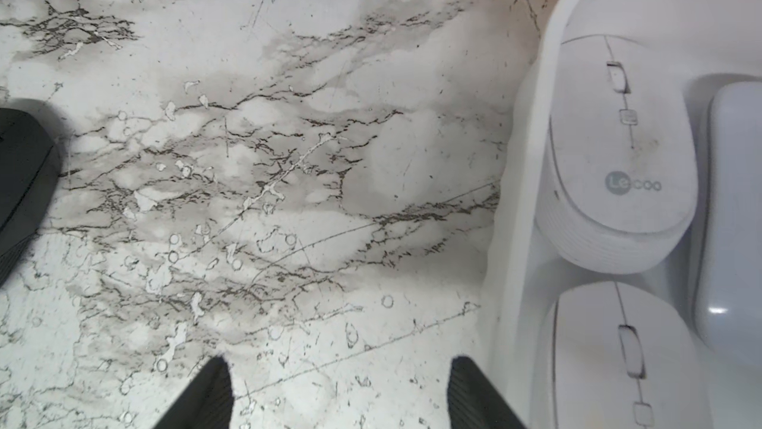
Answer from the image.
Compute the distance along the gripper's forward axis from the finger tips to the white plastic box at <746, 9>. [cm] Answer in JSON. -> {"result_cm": 10.5}
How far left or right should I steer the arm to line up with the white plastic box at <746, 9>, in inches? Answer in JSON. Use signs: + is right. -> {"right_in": 6.2}
